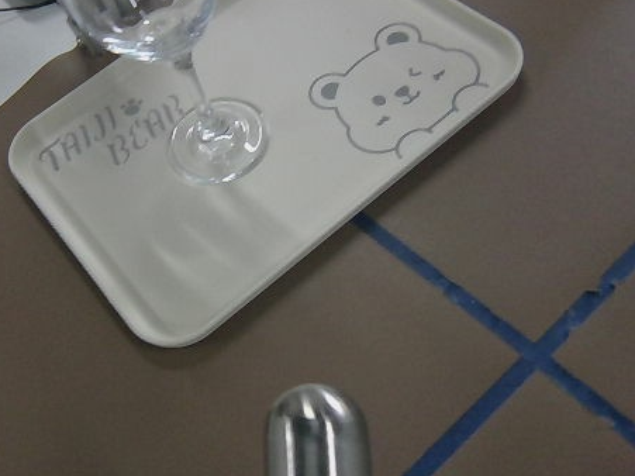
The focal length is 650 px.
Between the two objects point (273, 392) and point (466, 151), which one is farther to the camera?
point (466, 151)

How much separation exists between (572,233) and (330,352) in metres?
0.148

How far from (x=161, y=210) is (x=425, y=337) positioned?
0.183m

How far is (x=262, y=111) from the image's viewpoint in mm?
440

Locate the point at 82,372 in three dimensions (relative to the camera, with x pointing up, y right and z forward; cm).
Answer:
(-7.8, -13.7, 37.2)

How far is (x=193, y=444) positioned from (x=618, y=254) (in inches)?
9.77

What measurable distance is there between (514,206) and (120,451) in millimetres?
258

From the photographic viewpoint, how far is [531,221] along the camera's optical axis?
1.231 ft

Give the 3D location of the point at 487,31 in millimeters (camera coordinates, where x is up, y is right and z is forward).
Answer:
(134, 110, 439)

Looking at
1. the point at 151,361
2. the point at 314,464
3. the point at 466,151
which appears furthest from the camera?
the point at 466,151

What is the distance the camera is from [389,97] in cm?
42.8

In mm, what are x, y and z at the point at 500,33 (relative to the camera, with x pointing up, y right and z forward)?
(132, 117, 434)

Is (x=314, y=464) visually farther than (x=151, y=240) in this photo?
No

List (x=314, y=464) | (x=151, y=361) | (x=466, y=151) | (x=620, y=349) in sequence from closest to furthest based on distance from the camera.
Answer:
(x=314, y=464) → (x=620, y=349) → (x=151, y=361) → (x=466, y=151)

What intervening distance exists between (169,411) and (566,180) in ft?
0.848

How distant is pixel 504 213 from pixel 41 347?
28.3 centimetres

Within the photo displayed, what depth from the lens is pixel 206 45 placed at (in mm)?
477

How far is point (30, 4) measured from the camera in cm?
66.9

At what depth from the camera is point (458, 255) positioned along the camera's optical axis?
1.221 feet

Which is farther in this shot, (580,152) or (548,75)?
(548,75)

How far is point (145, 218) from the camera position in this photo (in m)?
0.413

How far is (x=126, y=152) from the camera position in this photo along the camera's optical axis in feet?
1.448

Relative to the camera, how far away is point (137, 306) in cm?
38.5
